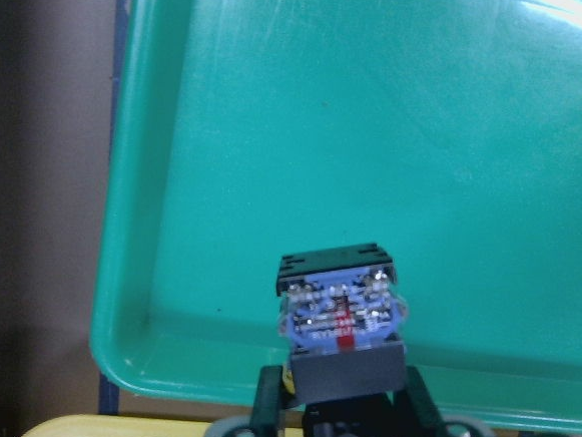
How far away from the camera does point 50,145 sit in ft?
0.73

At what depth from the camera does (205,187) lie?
231 mm

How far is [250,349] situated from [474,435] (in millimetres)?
148

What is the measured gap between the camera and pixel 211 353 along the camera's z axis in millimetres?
235

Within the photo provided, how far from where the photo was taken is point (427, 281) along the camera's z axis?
252 millimetres

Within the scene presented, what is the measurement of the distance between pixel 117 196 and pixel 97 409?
116 millimetres

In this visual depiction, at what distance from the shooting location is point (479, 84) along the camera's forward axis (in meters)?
0.24

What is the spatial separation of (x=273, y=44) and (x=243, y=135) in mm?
46

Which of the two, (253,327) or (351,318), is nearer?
(351,318)

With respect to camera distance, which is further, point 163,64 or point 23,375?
point 23,375

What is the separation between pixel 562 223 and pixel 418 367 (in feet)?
0.38

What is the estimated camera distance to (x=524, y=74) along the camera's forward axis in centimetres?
24.0

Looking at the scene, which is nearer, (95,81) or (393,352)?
(393,352)

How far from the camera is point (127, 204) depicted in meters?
0.21

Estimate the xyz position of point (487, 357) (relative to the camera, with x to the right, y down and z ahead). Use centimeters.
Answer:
(11.3, 8.0, 26.2)

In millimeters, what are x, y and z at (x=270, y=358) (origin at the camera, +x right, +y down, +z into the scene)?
(-10, 72, 239)

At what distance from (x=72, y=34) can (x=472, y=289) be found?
24.0 centimetres

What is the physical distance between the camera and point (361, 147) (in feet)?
0.78

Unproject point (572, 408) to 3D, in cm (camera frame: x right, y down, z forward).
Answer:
(15.8, 10.7, 25.2)

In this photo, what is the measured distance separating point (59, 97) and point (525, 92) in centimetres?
23.4

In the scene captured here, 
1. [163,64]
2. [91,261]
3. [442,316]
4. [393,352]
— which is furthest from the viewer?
[442,316]

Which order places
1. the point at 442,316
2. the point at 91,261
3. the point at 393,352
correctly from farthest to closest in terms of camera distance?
the point at 442,316, the point at 91,261, the point at 393,352

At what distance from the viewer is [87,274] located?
23.3 centimetres
